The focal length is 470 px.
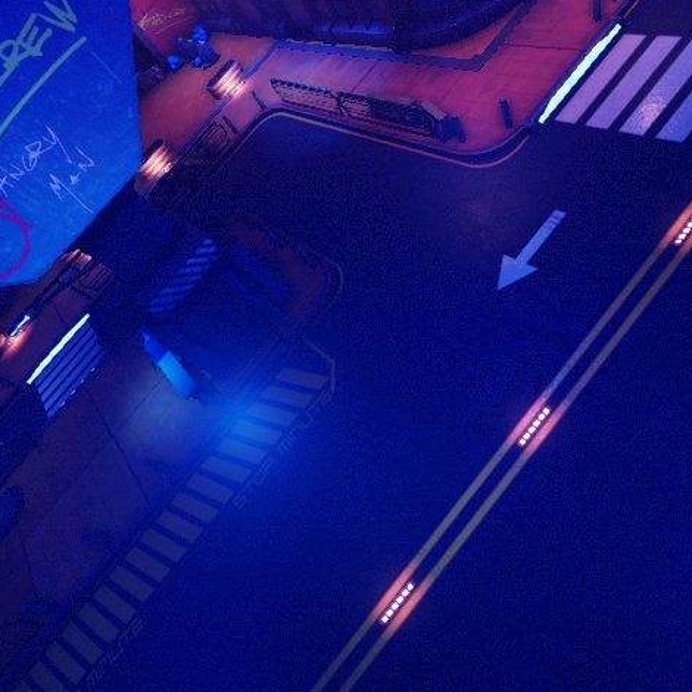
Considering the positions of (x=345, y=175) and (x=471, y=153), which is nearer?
(x=471, y=153)

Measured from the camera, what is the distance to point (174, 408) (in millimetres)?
16914

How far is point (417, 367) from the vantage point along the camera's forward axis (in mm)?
13248

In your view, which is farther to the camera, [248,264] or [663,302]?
[248,264]

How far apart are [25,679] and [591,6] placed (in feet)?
94.7

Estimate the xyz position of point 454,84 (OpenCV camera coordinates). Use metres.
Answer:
(4.11, -9.90, 17.77)

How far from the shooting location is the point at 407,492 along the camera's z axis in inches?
464

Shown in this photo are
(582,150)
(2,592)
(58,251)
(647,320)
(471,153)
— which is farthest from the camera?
(2,592)

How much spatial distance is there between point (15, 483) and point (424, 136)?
21.2 metres

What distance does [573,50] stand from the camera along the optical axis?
1567 cm

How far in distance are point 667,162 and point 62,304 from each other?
26347mm

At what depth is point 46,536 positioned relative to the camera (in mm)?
17023

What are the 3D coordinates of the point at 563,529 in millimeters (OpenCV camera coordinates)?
(4566, 3846, 9858)

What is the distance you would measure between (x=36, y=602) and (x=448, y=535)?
13.1 m

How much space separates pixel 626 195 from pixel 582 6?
876cm

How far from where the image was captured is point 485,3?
1795 cm

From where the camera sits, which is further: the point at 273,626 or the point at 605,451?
the point at 273,626

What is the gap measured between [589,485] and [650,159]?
29.7 ft

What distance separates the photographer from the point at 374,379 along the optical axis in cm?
1374

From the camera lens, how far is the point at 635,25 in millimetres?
15160

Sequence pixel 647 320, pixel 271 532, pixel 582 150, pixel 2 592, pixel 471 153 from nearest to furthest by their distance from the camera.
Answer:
pixel 647 320, pixel 271 532, pixel 582 150, pixel 471 153, pixel 2 592

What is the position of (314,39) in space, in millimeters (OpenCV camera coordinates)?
(-1648, -16163, 24760)

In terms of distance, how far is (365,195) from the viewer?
57.7 feet
